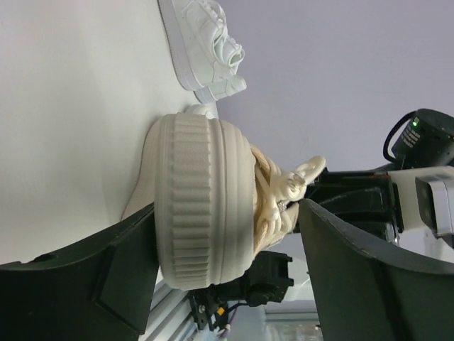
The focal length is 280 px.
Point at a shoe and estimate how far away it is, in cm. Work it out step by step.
Position in the image: (194, 23)
Edge pixels: (169, 47), (227, 33)
Span in the image = √((227 − 169)² + (47 − 33)²) = 60 px
Physical span ≈ 12.2 cm
Distance = focal length × physical span ÷ span in the image = 280 × 12.2 ÷ 60 = 56.9 cm
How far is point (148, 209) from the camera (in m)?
0.128
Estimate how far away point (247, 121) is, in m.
0.820
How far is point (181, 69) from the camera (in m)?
0.563
